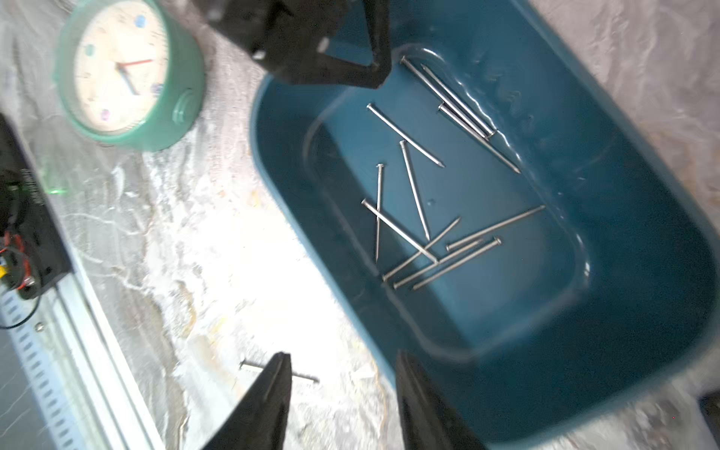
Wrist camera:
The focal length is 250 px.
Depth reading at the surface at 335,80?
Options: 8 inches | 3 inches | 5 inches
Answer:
5 inches
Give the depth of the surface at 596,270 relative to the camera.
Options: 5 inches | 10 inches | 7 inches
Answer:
7 inches
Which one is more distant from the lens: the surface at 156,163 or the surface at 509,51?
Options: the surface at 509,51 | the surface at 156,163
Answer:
the surface at 156,163
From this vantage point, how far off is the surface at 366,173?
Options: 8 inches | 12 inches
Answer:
8 inches
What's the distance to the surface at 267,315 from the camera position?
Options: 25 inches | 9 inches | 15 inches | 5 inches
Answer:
9 inches
